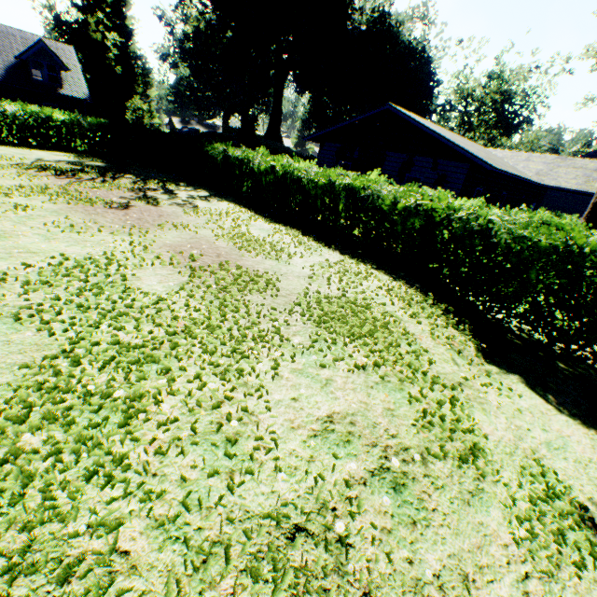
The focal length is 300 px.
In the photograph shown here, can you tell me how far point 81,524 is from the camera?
7.30ft

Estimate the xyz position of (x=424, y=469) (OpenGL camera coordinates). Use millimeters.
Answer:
(1523, -2062, -3596)

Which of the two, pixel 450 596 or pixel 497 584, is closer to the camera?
pixel 450 596

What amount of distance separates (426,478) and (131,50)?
7458 centimetres

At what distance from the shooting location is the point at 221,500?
253 cm

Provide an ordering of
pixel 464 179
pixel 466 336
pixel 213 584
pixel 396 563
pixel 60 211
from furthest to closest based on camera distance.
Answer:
1. pixel 464 179
2. pixel 60 211
3. pixel 466 336
4. pixel 396 563
5. pixel 213 584

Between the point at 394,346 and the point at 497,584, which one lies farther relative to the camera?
the point at 394,346

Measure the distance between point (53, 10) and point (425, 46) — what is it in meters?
55.4

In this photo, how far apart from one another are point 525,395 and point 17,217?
42.3ft

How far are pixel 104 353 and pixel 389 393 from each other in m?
3.92

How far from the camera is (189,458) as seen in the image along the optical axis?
2822 mm

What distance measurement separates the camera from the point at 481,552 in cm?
326

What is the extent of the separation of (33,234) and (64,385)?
5.95 metres

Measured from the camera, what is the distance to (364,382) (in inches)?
172

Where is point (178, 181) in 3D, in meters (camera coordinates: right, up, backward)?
(-6.91, 6.75, -17.20)

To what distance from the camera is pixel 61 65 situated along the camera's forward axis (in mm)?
26125

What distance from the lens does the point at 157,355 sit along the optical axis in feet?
12.7

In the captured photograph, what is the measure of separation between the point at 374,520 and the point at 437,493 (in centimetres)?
100

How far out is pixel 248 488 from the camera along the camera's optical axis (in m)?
2.73

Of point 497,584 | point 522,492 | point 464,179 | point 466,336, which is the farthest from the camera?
point 464,179

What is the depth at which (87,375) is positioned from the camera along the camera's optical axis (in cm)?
342

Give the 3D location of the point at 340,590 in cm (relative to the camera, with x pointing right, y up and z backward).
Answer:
(34, -240, -246)

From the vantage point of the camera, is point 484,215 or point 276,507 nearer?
point 276,507
